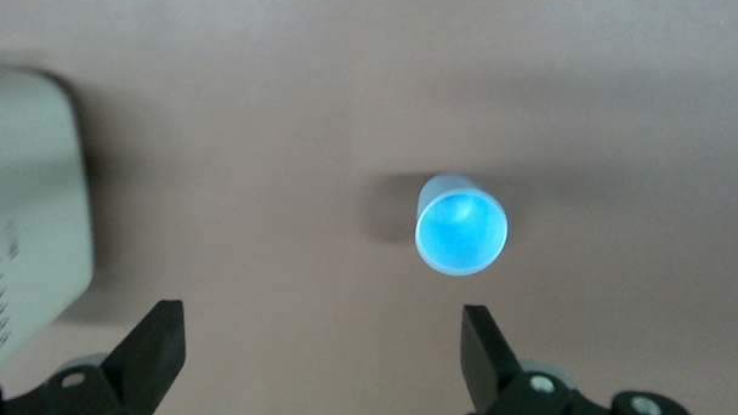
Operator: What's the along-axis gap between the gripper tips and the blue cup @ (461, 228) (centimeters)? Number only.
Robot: 29.7
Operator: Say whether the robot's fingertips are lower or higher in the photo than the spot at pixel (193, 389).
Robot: higher
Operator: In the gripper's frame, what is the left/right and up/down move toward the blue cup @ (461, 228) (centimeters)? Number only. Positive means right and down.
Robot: [11.7, 4.0]
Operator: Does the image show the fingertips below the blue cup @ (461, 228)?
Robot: yes
